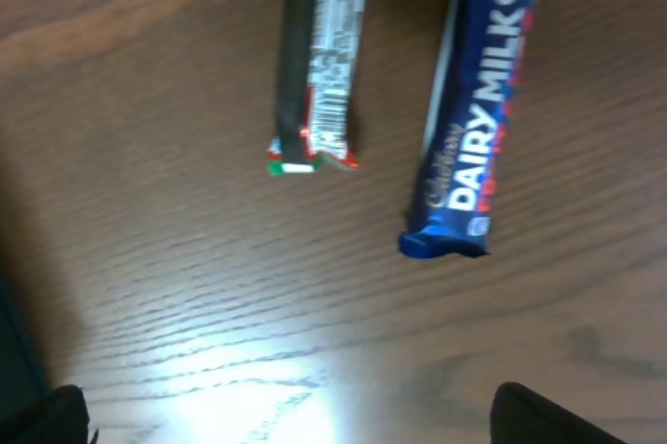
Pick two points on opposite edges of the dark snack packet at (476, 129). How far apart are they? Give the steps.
Physical span ≈ 3.1 cm
Opposite edges: (427, 120), (504, 134)
Span in the image = √((504 - 427)² + (134 - 120)²) = 78 px
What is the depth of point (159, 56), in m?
0.200
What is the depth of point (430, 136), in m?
0.191
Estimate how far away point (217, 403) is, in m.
0.238
